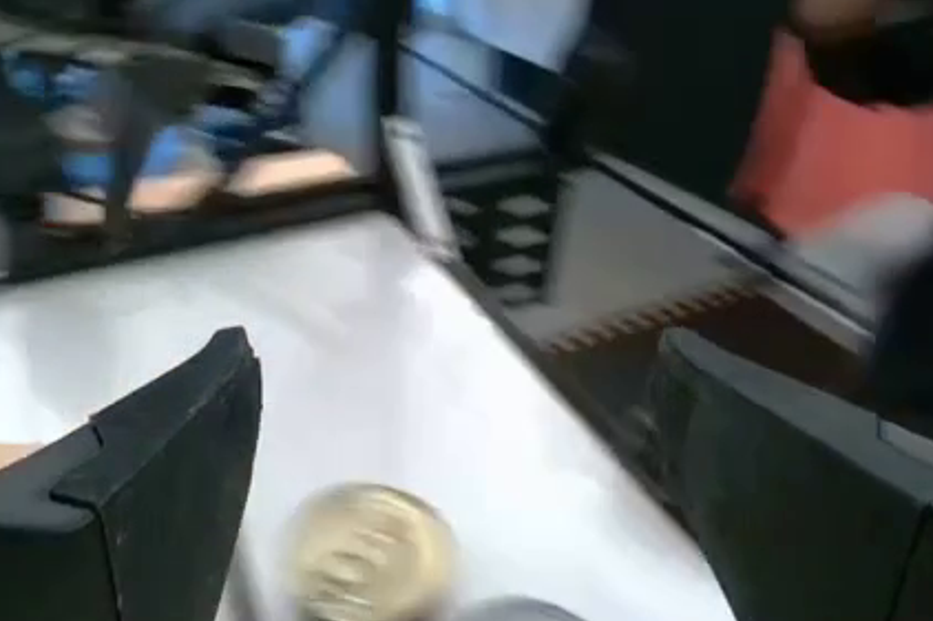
**What planar nudge makes the fingers point straight at the gold lid? In cm, please.**
Translate 1.9 cm left and 23.0 cm down.

**Would the gold lid remain out ahead of the end effector after it moves 50 cm forward? Reply YES or NO.**
NO.

